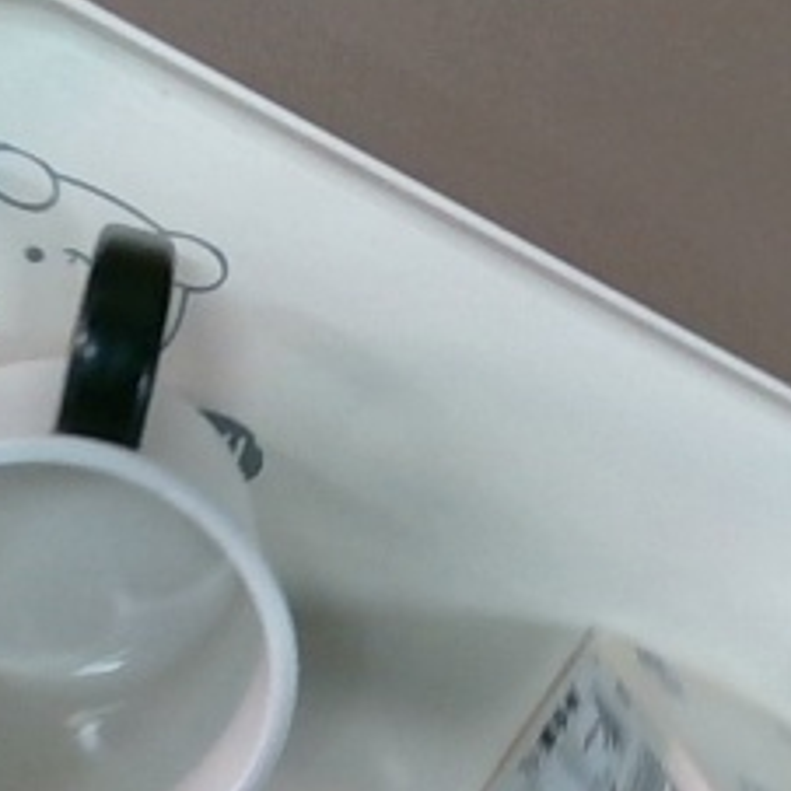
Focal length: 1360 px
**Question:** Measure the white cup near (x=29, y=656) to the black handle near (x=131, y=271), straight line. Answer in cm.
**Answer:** 12.3

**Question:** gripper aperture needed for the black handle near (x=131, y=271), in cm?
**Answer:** 1.7

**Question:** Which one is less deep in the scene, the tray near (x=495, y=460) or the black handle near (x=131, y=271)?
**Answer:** black handle

